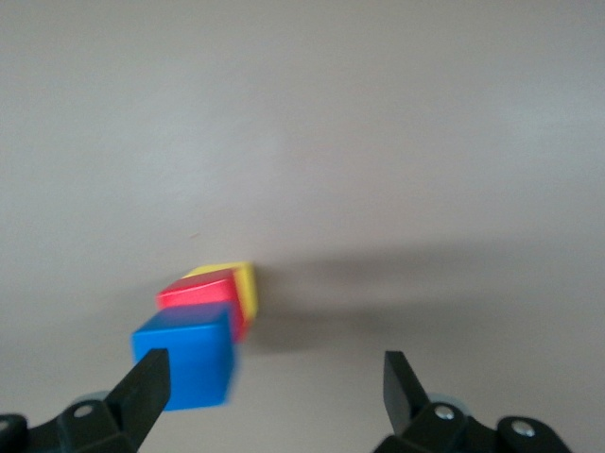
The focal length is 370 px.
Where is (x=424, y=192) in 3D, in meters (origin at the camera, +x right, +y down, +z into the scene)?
(0.114, -0.033, 0.346)

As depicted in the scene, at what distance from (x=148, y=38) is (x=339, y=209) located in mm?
236

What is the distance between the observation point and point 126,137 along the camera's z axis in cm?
33.6

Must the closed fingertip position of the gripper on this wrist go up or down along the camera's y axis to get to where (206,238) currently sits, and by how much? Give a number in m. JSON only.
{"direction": "up", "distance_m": 0.050}

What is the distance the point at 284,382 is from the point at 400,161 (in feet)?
0.787

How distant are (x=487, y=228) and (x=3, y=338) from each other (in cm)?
47.4

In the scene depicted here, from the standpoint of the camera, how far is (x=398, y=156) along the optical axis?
0.343 metres

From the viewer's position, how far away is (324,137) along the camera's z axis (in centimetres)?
34.1

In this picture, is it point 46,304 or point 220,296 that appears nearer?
point 220,296

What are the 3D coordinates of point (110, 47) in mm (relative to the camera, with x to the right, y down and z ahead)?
(-178, -165, 331)

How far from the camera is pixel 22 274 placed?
342 mm

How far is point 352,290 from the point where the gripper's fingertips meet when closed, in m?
0.195

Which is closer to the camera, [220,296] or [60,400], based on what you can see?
[220,296]

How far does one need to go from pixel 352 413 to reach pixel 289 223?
0.648 ft

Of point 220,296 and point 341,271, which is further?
point 341,271

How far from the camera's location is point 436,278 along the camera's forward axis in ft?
1.152

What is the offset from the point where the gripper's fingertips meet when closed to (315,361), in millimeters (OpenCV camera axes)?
(21, 70, 190)

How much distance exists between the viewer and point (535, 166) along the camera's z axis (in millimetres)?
346

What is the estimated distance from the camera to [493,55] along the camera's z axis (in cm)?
33.9

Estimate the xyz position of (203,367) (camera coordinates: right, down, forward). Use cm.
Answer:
(-5.5, 7.6, 19.7)

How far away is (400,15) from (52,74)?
32.4 cm

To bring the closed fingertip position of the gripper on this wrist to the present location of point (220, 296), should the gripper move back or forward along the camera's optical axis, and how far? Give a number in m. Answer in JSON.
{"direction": "forward", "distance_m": 0.082}

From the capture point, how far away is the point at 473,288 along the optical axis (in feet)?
1.157

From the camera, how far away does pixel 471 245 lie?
350 mm

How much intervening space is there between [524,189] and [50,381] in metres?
0.492
